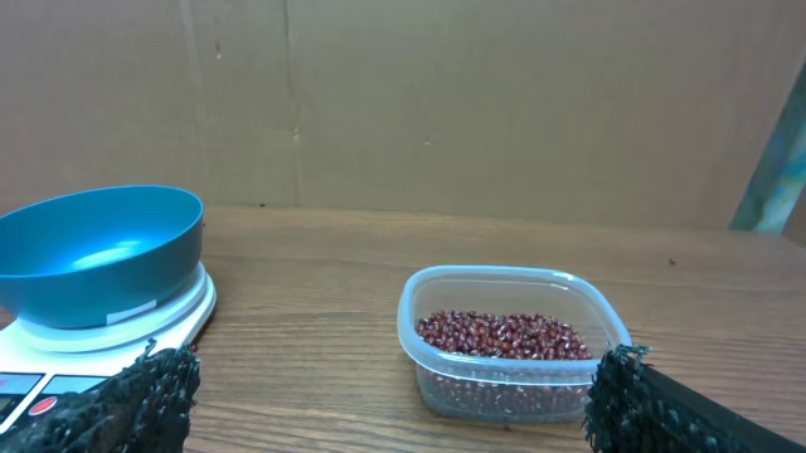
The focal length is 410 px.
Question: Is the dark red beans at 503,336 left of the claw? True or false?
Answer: False.

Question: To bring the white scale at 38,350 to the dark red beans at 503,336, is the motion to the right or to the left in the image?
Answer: Right.

